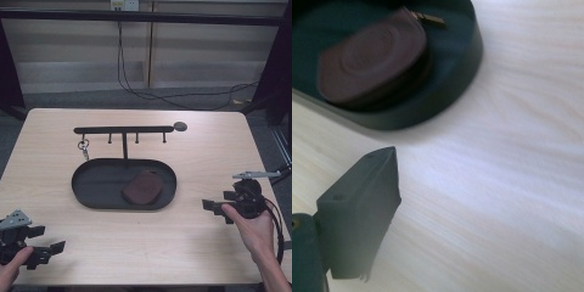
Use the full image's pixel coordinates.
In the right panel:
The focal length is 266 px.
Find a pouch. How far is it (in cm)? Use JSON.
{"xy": [371, 58], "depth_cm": 22.5}
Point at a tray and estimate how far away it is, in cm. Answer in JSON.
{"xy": [414, 115], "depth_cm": 20.7}
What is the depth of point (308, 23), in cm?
33.5
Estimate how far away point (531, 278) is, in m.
0.153
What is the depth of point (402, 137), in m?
0.220
